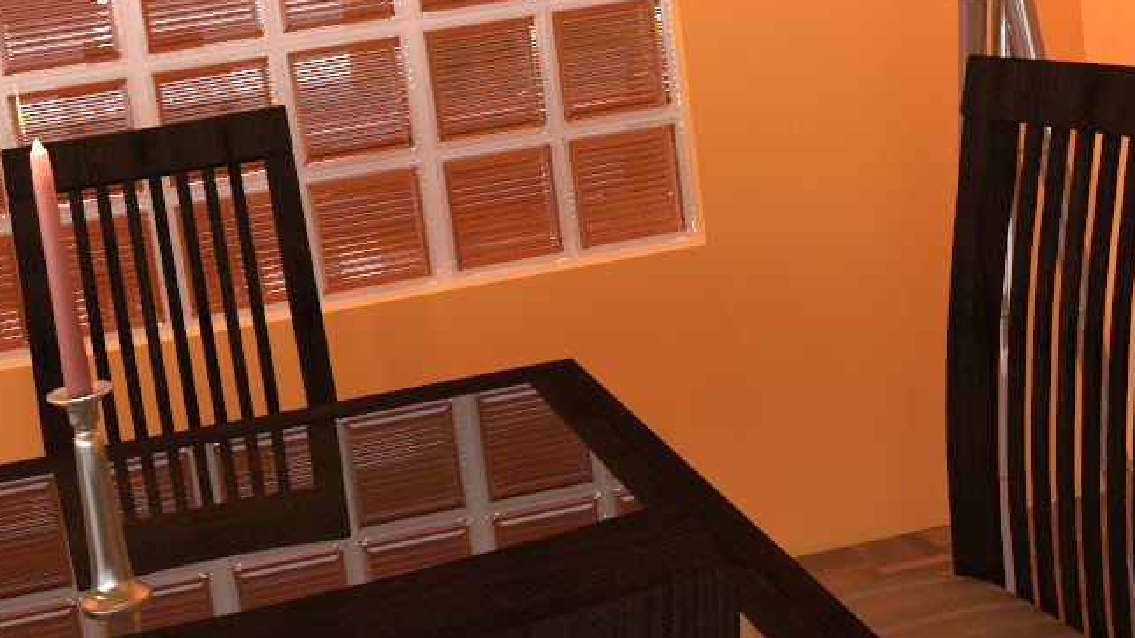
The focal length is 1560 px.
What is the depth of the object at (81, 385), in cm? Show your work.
Edges: (37, 141), (118, 636)
Real span ≈ 30.1 cm
Span in the image = sqrt((118 - 37)^2 + (636 - 141)^2) = 502 px
Distance = focal length * real span / span in the image = 1560 * 30.1 / 502 = 93.5 cm
